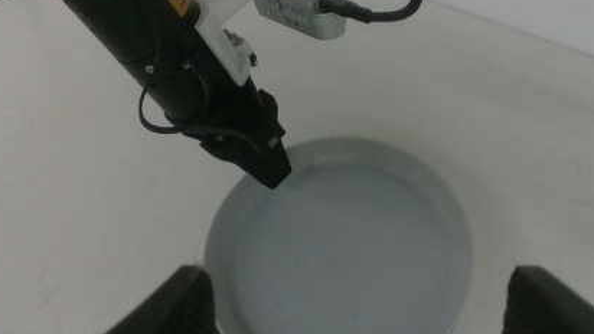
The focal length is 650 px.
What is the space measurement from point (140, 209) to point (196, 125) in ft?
0.461

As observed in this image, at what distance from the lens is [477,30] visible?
62.5 cm

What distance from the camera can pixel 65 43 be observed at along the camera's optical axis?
68.6 cm

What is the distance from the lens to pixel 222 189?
0.531 meters

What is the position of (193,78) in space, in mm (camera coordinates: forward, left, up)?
(392, 62, 53)

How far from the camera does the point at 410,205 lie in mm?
495

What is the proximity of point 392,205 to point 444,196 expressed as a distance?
0.130 ft

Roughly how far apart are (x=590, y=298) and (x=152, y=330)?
410 mm

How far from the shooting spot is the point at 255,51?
2.116 ft

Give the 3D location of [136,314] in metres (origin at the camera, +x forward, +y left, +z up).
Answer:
(0.097, 0.023, -0.021)

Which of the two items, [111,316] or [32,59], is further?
[32,59]

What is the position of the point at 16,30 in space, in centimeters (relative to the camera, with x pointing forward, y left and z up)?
(71.4, 30.4, 14.8)

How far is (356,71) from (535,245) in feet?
0.768

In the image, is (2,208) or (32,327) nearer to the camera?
(32,327)

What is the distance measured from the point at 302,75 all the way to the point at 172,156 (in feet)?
0.473

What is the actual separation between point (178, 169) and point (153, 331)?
0.468 metres

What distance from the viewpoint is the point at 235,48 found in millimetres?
412

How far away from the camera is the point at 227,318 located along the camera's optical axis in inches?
17.50

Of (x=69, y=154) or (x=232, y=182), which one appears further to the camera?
(x=69, y=154)

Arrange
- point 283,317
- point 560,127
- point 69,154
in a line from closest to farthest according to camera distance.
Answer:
point 283,317 → point 560,127 → point 69,154

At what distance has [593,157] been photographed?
0.507m

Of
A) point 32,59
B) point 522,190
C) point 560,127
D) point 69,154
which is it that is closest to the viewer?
point 522,190

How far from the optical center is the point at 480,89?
571 millimetres
